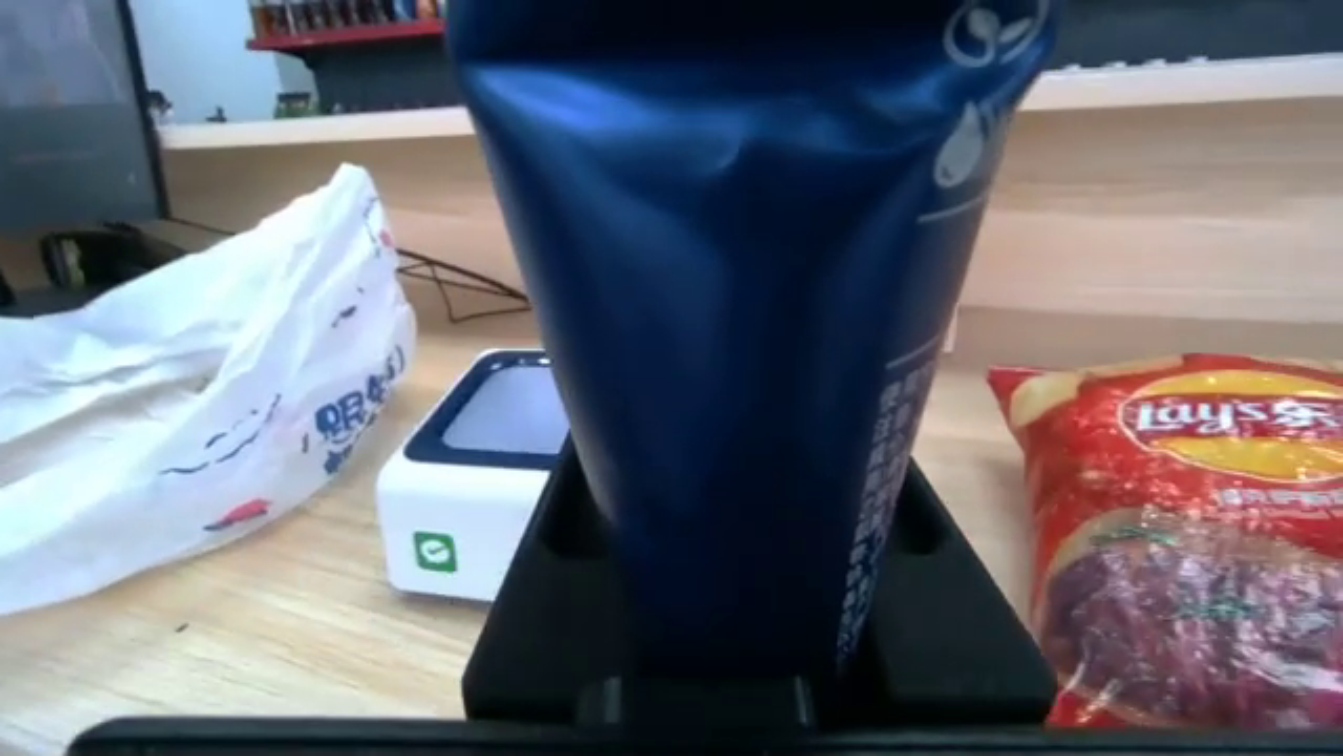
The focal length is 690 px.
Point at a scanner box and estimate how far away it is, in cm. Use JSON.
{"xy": [473, 494], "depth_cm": 25.5}
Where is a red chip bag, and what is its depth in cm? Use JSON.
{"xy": [1186, 536], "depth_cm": 19.7}
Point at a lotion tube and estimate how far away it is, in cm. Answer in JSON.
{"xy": [756, 316], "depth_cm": 4.5}
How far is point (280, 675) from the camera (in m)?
0.251
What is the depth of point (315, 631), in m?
0.269
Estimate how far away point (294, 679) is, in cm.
24.9
